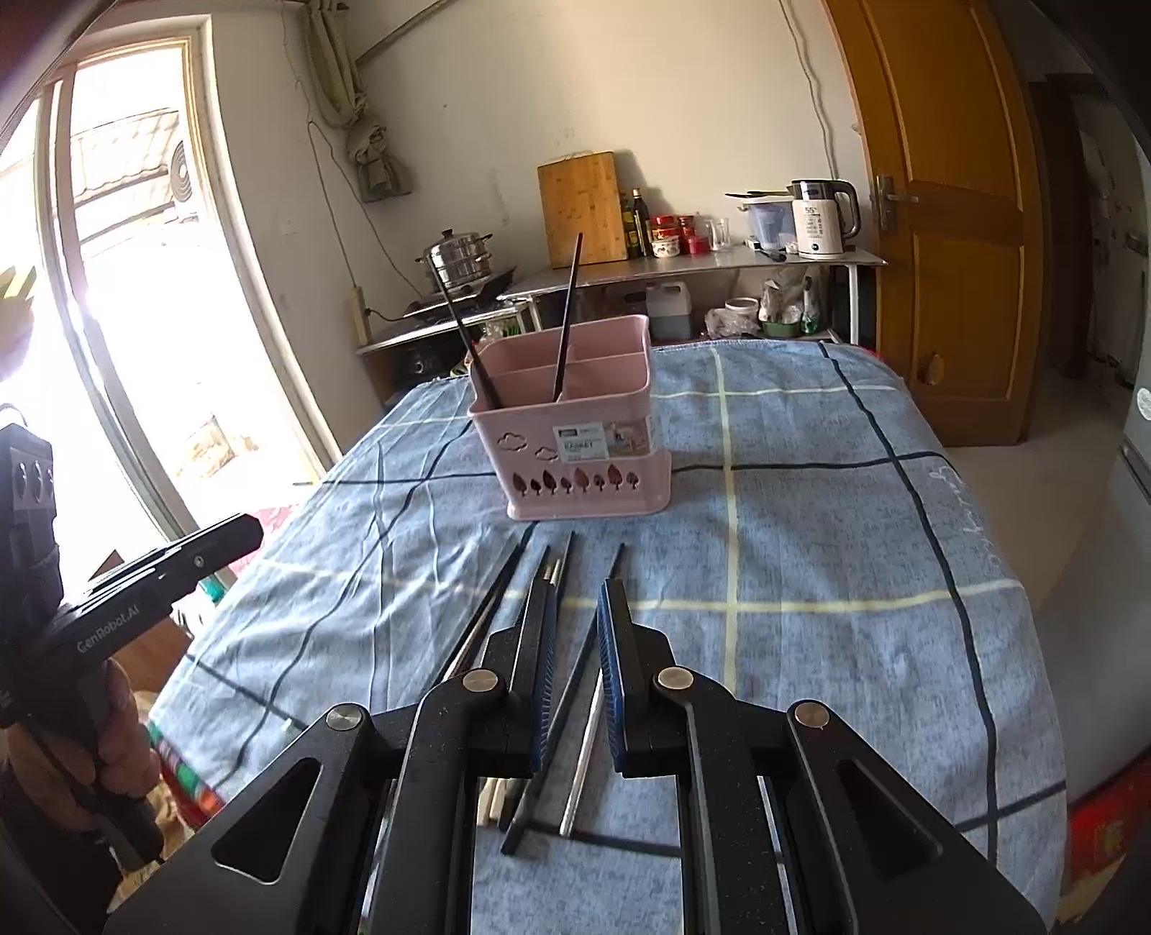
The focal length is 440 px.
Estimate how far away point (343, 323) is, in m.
1.456
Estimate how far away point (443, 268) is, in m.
1.432
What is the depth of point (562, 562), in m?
0.340
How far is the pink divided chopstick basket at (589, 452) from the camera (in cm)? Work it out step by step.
Physical size ≈ 13.9 cm
Edge pixels: (482, 441), (652, 412)
Apparent size = √((652 - 482)² + (441 - 412)²) = 172 px
Depth = focal length × physical size / apparent size = 440 × 13.9 / 172 = 35.6 cm
